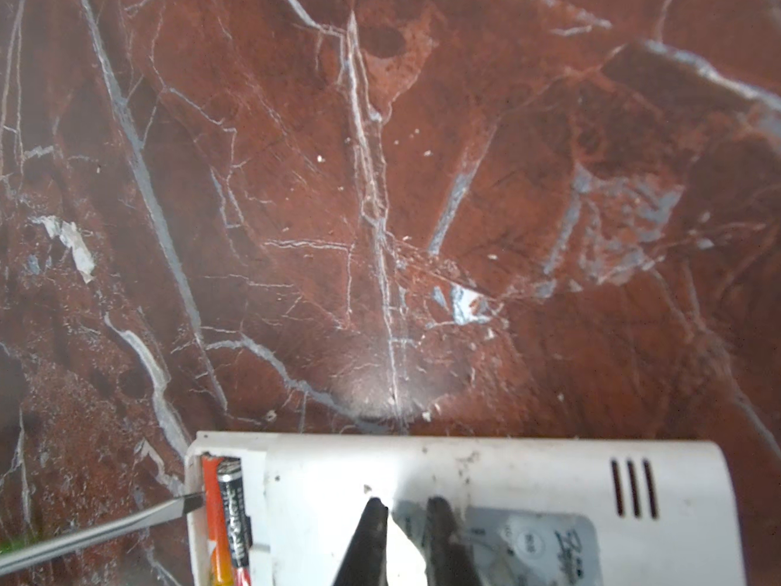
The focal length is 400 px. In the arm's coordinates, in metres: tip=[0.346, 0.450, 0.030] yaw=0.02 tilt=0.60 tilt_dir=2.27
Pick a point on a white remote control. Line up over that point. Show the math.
White remote control: pixel (493, 483)
Spot straight below the gripper: (405, 504)
Offset right in the picture ≈ 0.021 m
Offset up in the picture ≈ 0.008 m
Picture right, in the arm's axes = (cos(yaw), sin(yaw)) = (cos(0.02), sin(0.02)) = (1.000, 0.020)
Picture up, in the arm's axes = (-sin(yaw), cos(yaw)) = (-0.020, 1.000)
Move = offset right × picture right + offset up × picture up = 0.021 × (1.000, 0.020) + 0.008 × (-0.020, 1.000) = (0.021, 0.008) m
Goal = tip + move = (0.346, 0.450) + (0.021, 0.008) = (0.367, 0.458) m
Distance to move = √(0.021² + 0.008²) = 0.022 m
Lined up already (within 0.02 m)? 0.022 ≥ 0.02, so no
